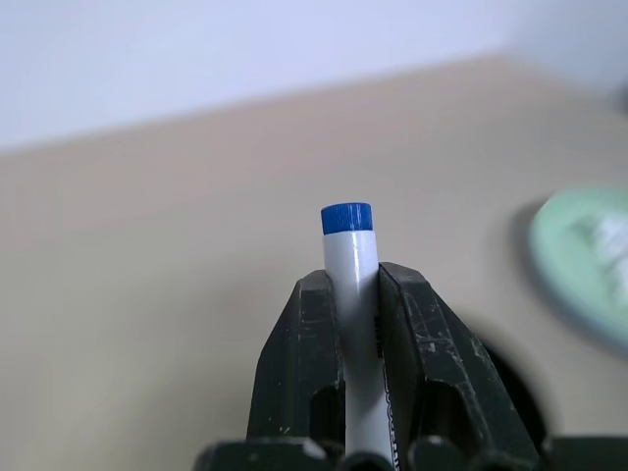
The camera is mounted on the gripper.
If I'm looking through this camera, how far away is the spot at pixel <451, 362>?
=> Depth: 2.5 in.
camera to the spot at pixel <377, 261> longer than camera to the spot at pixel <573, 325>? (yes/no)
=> no
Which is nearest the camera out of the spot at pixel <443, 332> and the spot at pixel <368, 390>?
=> That would be the spot at pixel <443, 332>.
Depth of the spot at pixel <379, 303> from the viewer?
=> 3.7 in from the camera.
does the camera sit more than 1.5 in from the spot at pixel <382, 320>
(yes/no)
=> yes
